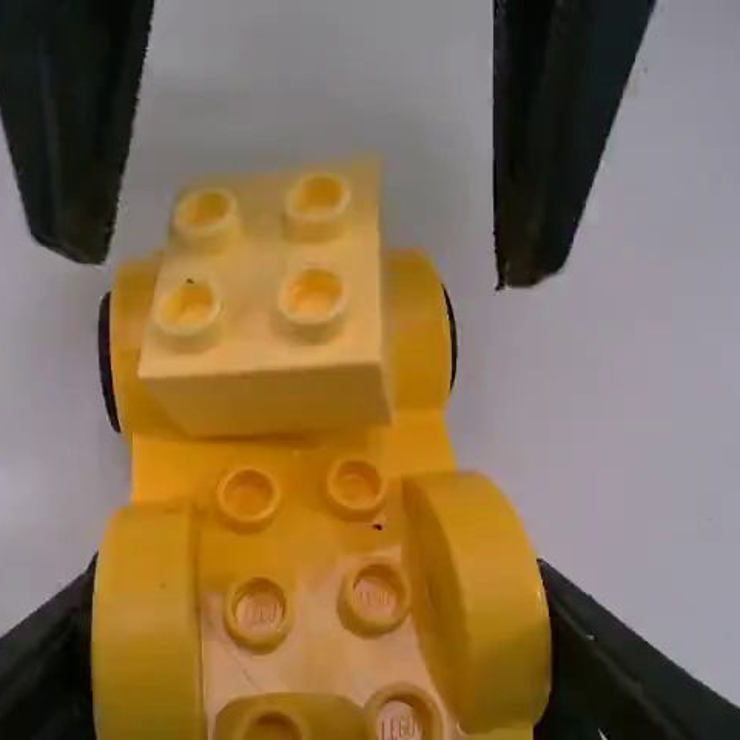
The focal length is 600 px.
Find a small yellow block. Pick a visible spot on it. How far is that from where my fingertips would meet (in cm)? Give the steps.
Where the fingertips would meet: pixel (318, 594), depth: about 9.5 cm
Small yellow block: pixel (265, 327), depth: about 7.7 cm
Forward = object depth - fingertip depth = 7.7 - 9.5 = -1.8 cm
Right of the fingertips: about -0.7 cm
Down from the fingertips: about -4.1 cm
Straight-line distance = sqrt(forward^2 + right^2 + down^2) = sqrt((-1.8)^2 + (-0.7)^2 + (-4.1)^2) = 4.5 cm
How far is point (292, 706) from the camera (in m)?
0.071
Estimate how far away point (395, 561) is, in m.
0.078
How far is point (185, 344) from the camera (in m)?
0.075
